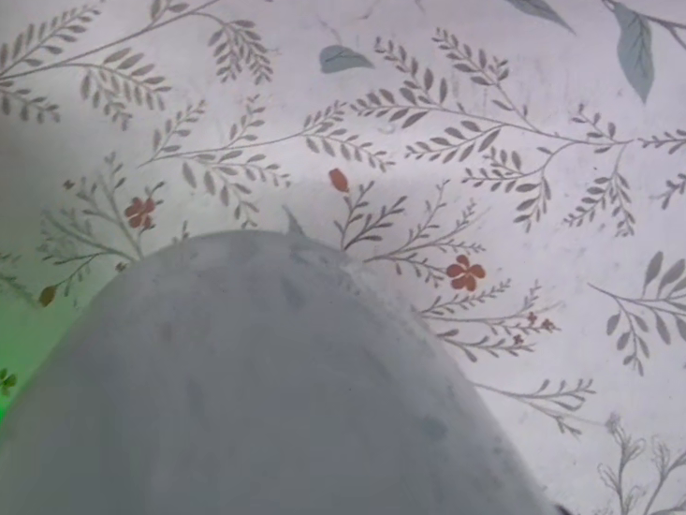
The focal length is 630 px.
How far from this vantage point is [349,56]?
0.269 m

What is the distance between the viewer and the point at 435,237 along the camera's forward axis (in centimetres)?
27.6

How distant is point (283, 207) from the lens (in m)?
0.267

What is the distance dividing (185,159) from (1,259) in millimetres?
89

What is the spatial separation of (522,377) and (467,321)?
3.1 cm

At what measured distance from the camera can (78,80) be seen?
252 mm

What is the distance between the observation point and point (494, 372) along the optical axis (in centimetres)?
28.1

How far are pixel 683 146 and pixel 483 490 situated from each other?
260mm

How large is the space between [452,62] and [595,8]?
0.065 metres

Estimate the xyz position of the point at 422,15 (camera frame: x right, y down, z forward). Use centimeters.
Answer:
(3.3, -9.8, 27.2)

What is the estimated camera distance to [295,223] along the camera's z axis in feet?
0.878

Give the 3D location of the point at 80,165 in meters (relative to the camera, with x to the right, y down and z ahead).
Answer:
(-0.113, -0.037, 0.254)

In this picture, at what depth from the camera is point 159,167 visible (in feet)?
0.848

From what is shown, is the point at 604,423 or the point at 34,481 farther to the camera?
the point at 604,423

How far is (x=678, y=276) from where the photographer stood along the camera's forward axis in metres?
0.290

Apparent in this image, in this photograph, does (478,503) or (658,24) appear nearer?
(478,503)

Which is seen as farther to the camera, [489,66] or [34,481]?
[489,66]

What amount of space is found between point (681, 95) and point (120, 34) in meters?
0.242

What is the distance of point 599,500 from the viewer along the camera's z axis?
0.947 feet

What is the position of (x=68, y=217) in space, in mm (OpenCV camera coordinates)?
(-118, -16, 254)

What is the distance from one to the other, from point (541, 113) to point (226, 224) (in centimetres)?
14.1
